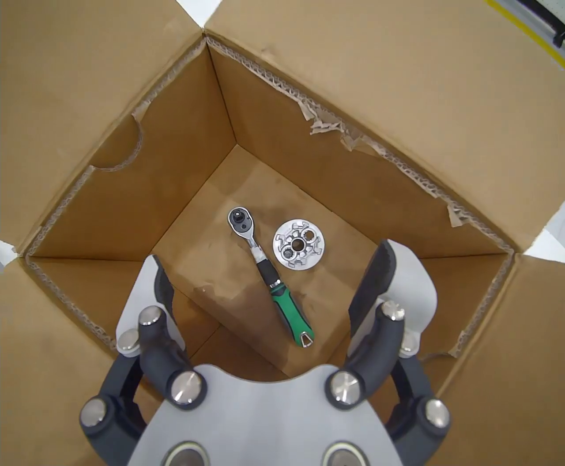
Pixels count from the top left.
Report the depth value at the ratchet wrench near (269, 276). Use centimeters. 27.3 cm
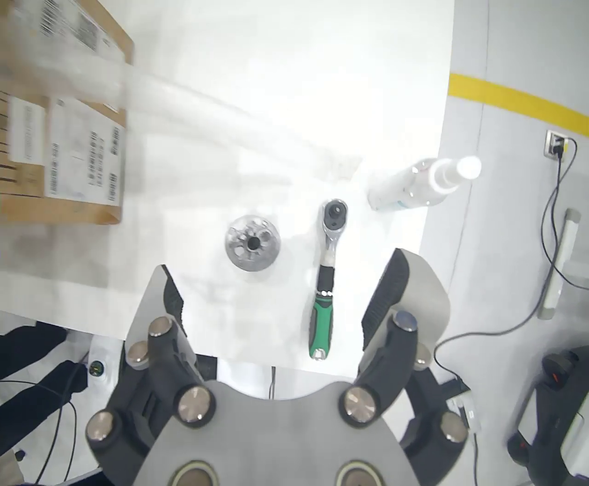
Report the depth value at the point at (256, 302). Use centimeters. 29.7 cm
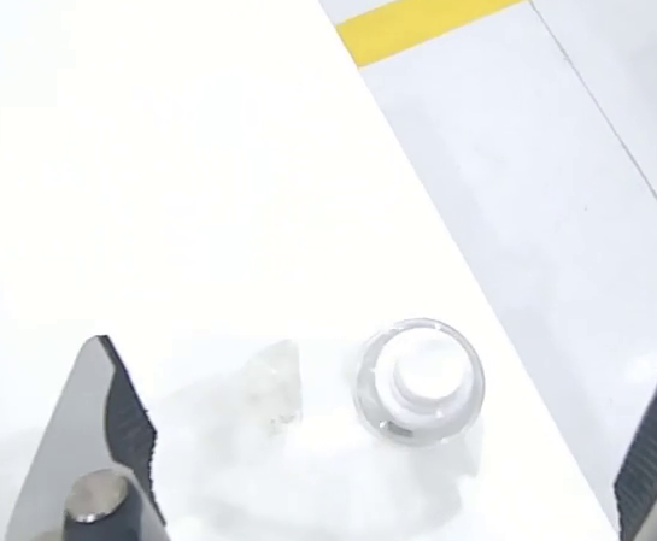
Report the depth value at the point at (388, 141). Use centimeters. 28.3 cm
